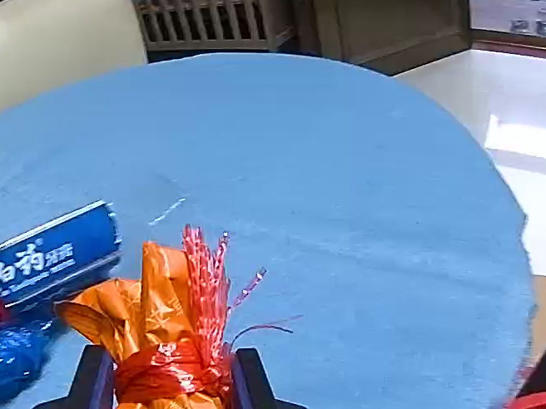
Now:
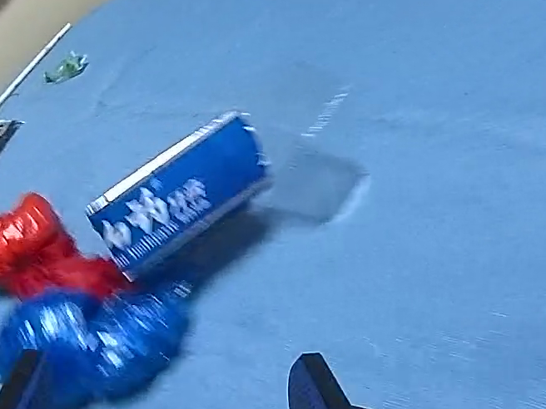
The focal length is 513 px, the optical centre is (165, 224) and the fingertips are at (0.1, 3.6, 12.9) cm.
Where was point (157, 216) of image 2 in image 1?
[36, 265]
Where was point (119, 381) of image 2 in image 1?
out of view
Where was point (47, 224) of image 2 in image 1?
out of view
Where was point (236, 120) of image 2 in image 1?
[103, 207]
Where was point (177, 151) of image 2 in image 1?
[58, 222]
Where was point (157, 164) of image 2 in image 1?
[42, 229]
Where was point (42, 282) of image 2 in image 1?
out of view
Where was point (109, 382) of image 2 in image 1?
out of view
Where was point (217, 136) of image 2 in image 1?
[88, 216]
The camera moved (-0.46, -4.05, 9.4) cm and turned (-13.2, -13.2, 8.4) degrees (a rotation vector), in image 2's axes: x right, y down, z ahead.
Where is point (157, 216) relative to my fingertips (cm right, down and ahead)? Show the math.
Same point in image 1: (36, 265)
Lens distortion: small
Without the rotation = (36, 265) rotated by (13.2, 13.2, -8.4) degrees = (155, 156)
Disparity in y = 156 - 216 = -60 px
Pixels from centre = 156 - 224 = -68 px
Depth = (focal length * move down - pixels from centre * move ahead) / disparity = (513 * (-4.05) - (-68) * 9.4) / (-60) = (-2077.65 - (-639.2)) / (-60) = -1438.45 / (-60) = 24.0 cm
Right of the camera = (x - centre x) * depth / focal length = (157 - 165) * 24.0 / 513 = -0.4 cm
Down from the camera = (y - centre y) * depth / focal length = (216 - 224) * 24.0 / 513 = -0.4 cm
Offset = (right, down, depth) - fingertips = (-0.4, -0.4, 24.0) - (0.1, 3.6, 12.9) = (-0.5, -4.0, 11.1) cm
Between the fingers? no
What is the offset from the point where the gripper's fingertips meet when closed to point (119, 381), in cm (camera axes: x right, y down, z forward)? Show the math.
Same point in image 1: out of view, so can't triangulate
Depth ≈ 25.2 cm
Right of the camera ≈ -2.3 cm
Down from the camera ≈ 8.0 cm
Offset = (right, down, depth) - fingertips = (-2.3, 8.0, 25.2) - (0.1, 3.6, 12.9) = (-2.4, 4.4, 12.3) cm
Between the fingers? no
